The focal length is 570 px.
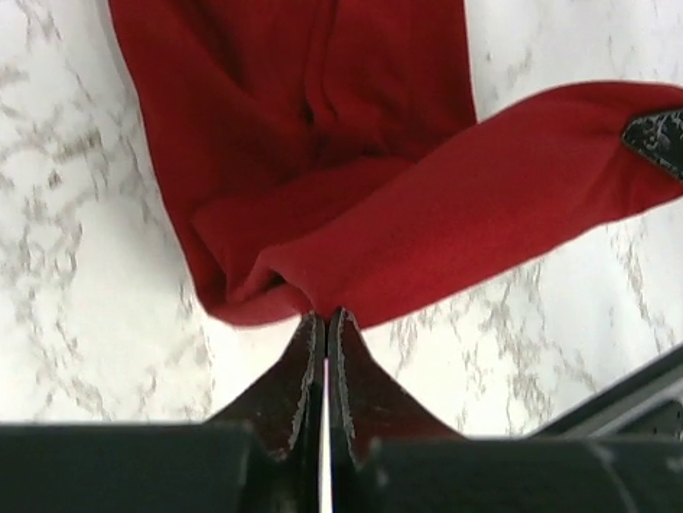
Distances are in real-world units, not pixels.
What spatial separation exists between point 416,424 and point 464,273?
13.1 centimetres

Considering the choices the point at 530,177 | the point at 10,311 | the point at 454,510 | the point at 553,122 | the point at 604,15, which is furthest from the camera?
the point at 604,15

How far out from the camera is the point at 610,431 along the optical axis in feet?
1.725

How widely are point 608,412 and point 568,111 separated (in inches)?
15.09

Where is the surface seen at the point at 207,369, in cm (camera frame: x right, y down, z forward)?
(-7.9, 6.6, 33.3)

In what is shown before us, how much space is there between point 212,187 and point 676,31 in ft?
1.540

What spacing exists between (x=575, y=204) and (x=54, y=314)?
0.255 m

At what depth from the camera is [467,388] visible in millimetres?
440

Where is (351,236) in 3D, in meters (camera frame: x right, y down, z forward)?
(0.003, -0.006, 0.180)

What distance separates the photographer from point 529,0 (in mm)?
427

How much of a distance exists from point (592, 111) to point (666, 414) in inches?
17.12

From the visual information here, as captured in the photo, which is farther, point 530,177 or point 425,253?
point 530,177

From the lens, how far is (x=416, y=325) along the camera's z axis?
1.339ft

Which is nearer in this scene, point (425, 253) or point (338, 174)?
point (425, 253)

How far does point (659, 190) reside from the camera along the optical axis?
264mm

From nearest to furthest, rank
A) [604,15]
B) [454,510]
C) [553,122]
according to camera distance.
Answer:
[454,510] < [553,122] < [604,15]

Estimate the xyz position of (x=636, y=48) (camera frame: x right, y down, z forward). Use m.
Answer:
(0.258, -0.183, 0.495)

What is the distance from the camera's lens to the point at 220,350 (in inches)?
13.24

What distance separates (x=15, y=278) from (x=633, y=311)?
51.0cm

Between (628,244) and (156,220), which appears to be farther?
(628,244)

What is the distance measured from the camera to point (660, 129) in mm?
256

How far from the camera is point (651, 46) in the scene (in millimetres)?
505

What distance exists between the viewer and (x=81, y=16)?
0.918 ft
